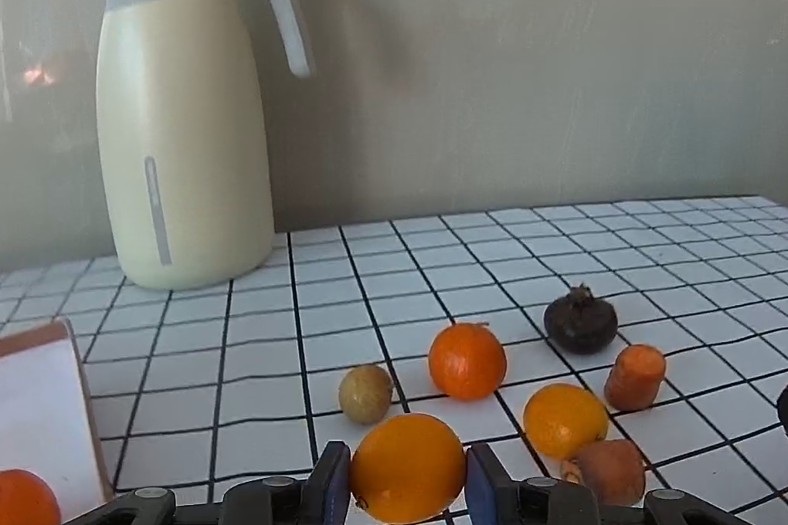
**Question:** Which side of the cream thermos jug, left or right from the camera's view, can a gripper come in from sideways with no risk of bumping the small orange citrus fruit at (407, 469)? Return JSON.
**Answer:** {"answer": "left"}

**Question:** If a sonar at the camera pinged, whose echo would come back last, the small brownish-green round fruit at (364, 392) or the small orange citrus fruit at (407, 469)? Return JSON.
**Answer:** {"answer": "the small brownish-green round fruit"}

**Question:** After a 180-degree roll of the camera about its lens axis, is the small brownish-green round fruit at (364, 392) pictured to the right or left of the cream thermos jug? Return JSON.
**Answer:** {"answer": "left"}

